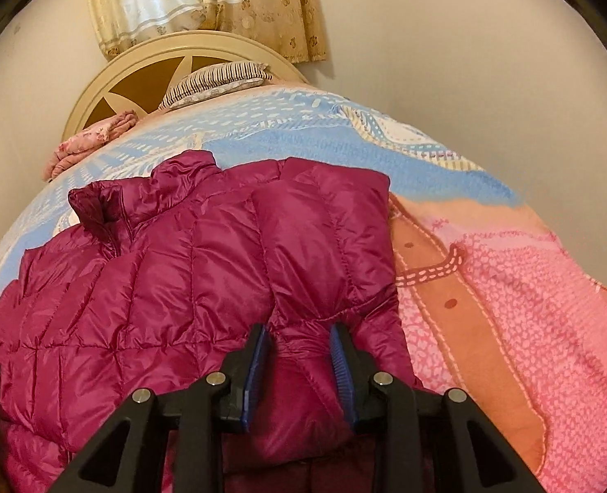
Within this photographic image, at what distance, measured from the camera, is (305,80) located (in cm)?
133.0

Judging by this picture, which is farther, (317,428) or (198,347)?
(198,347)

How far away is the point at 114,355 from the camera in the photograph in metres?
0.104

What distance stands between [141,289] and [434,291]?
0.179 m

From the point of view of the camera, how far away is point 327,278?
0.385ft

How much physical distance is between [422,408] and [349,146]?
312 mm

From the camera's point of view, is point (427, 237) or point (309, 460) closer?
point (309, 460)

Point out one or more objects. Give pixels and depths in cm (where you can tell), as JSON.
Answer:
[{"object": "striped pillow", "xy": [220, 78], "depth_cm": 102.0}, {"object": "cream headboard", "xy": [101, 86]}, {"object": "jacket", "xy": [151, 291], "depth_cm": 13.6}]

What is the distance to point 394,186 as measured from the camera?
22.8cm

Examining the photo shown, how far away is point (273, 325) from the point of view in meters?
0.116

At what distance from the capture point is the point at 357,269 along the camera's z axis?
0.119 meters

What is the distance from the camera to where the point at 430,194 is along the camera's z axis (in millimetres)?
214

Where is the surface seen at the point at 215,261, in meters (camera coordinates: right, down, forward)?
(-0.049, 0.008, 0.135)

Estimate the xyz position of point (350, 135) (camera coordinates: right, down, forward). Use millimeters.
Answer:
(69, -165, 344)

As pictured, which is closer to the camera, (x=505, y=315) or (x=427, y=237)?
(x=505, y=315)

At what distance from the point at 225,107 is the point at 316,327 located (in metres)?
0.812

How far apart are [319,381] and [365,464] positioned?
0.043 m

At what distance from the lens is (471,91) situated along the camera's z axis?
839mm
